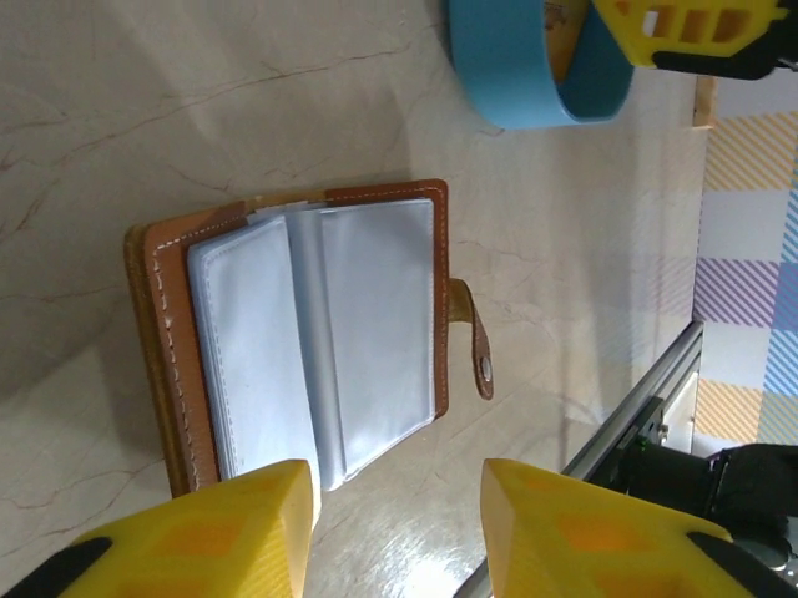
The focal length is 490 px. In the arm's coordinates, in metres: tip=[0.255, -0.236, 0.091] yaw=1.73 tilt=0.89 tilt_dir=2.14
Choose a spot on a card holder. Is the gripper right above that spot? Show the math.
Card holder: pixel (158, 246)
Going straight down, the gripper lands at: (238, 416)
Offset right in the image ~ -0.016 m
Offset up in the image ~ 0.045 m
Image right, in the arm's axes = (cos(yaw), sin(yaw)) = (cos(1.73), sin(1.73)) = (-0.159, 0.987)
Image up, in the arm's axes = (-sin(yaw), cos(yaw)) = (-0.987, -0.159)
Move = offset right * image right + offset up * image up = -0.016 * (-0.159, 0.987) + 0.045 * (-0.987, -0.159) = (-0.042, -0.023) m
Goal = tip + move = (0.255, -0.236) + (-0.042, -0.023) = (0.213, -0.259) m
Length of the move = sqrt((-0.042)**2 + (-0.023)**2) = 0.048 m
Lined up (within 0.02 m)? 0.048 >= 0.02, so no
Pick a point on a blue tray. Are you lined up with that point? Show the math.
Blue tray: pixel (500, 50)
Going straight down, the gripper lands at: (238, 416)
Offset right in the image ~ 0.104 m
Offset up in the image ~ 0.114 m
Image right, in the arm's axes = (cos(yaw), sin(yaw)) = (cos(1.73), sin(1.73)) = (-0.159, 0.987)
Image up, in the arm's axes = (-sin(yaw), cos(yaw)) = (-0.987, -0.159)
Move = offset right * image right + offset up * image up = 0.104 * (-0.159, 0.987) + 0.114 * (-0.987, -0.159) = (-0.129, 0.085) m
Goal = tip + move = (0.255, -0.236) + (-0.129, 0.085) = (0.126, -0.151) m
Length of the move = sqrt((-0.129)**2 + 0.085**2) = 0.154 m
Lined up (within 0.02 m)? 0.154 >= 0.02, so no
